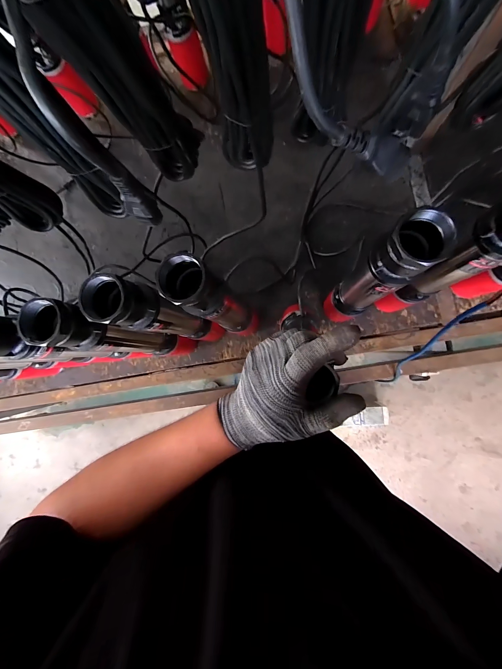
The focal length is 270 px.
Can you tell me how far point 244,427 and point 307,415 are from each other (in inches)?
2.83

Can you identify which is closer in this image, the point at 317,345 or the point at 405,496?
the point at 317,345

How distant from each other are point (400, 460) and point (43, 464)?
2032 millimetres

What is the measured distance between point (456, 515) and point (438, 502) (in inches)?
3.58

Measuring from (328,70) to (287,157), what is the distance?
0.44 meters

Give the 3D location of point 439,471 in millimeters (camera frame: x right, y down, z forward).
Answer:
(967, 701, 1374)

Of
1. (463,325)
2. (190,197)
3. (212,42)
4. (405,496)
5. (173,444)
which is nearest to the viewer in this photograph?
(212,42)

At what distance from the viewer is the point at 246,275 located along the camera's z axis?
69.1cm

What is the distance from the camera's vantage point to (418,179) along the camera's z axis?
0.68 meters

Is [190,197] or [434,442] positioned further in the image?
[434,442]

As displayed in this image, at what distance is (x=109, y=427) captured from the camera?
1.57 meters

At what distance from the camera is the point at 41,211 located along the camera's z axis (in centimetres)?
40.0

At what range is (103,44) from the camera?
0.666 ft

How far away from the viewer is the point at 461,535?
50.41 inches

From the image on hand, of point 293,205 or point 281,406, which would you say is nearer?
point 281,406

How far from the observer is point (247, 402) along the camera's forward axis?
27.2cm

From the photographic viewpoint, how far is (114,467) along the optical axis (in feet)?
1.00

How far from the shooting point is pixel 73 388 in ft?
2.54

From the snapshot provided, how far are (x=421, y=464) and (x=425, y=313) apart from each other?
3.460 feet

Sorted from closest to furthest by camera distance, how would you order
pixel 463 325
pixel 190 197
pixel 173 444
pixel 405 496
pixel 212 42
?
1. pixel 212 42
2. pixel 173 444
3. pixel 463 325
4. pixel 190 197
5. pixel 405 496

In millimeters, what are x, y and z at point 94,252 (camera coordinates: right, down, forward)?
(-448, -236, 767)

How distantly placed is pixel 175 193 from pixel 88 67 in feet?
1.86

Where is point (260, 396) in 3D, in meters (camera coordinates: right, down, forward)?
(0.008, 0.058, 0.251)
